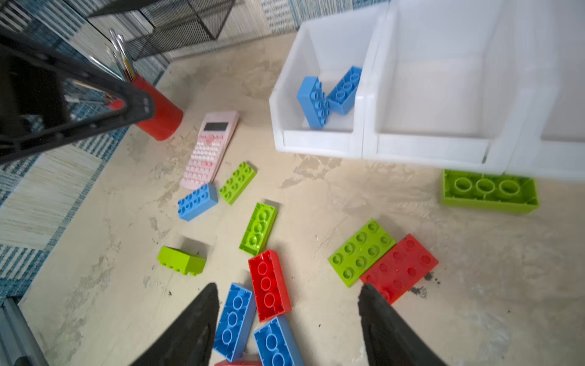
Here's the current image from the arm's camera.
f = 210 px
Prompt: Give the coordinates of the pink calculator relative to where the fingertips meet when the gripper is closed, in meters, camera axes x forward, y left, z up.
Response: (0.303, 0.136, 0.148)

